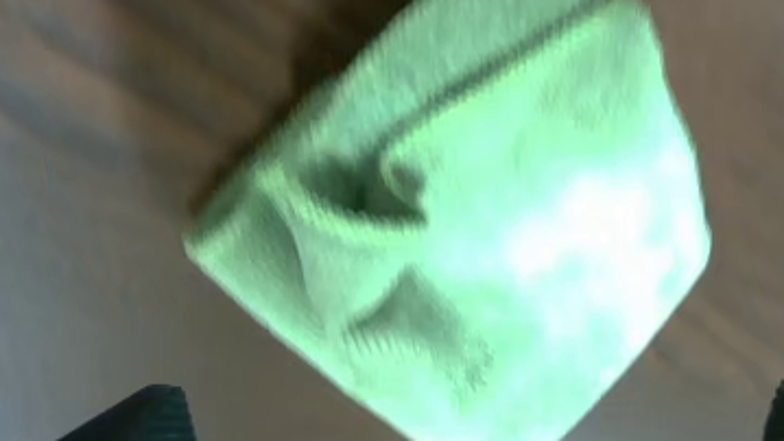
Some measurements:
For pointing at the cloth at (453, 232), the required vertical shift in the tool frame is down.
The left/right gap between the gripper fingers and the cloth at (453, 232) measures 0.003m left.
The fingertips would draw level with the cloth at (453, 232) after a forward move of 0.093m.
